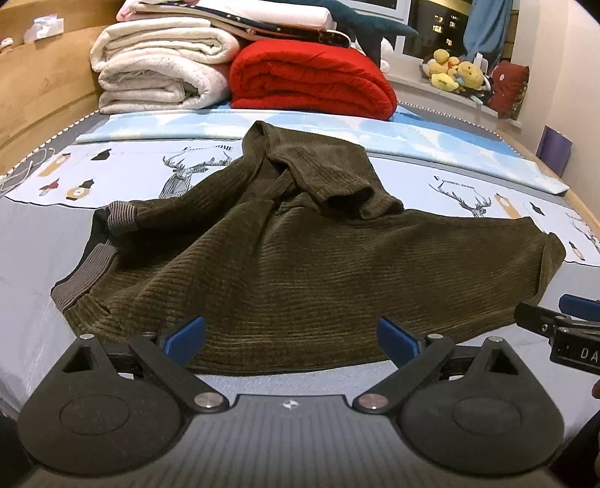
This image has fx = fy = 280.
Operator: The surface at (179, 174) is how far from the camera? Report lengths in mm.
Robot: 513 millimeters
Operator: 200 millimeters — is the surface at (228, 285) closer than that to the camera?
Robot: No
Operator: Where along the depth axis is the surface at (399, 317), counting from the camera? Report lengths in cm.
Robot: 30.8 centimeters
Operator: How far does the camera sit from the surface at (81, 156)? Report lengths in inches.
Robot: 22.5 inches
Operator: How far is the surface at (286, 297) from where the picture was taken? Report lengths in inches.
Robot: 12.4 inches
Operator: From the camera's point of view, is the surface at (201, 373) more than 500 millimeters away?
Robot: No
